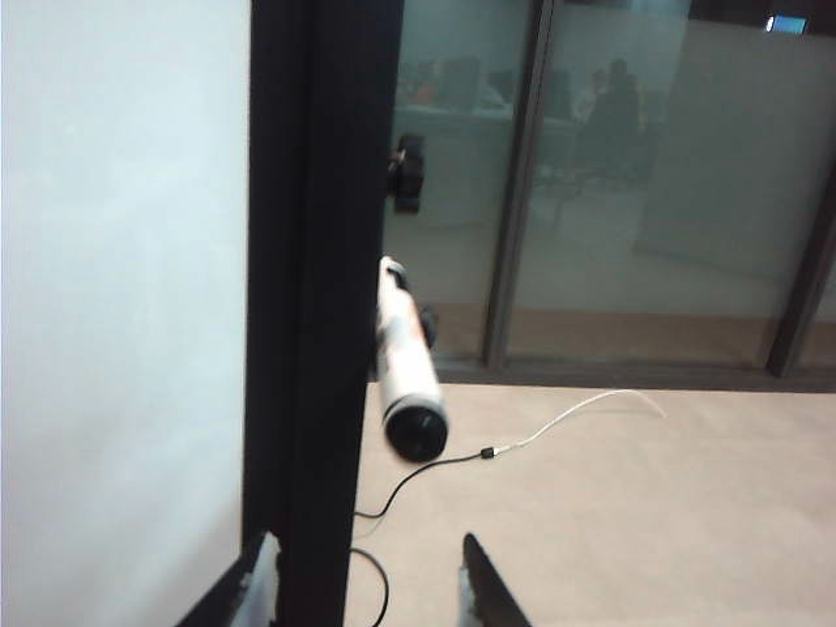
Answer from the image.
Find the distance between the marker pen located at (408,371) and the camera. ~152 millimeters
Sideways move to line up with the marker pen located at (408,371), please. 3 millimeters right
